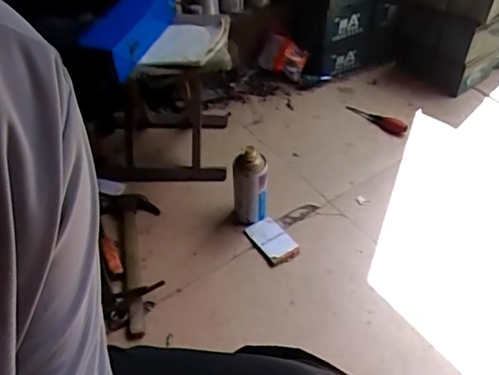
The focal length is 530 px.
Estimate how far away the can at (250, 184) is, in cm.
97.7
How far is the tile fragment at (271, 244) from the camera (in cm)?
100.1
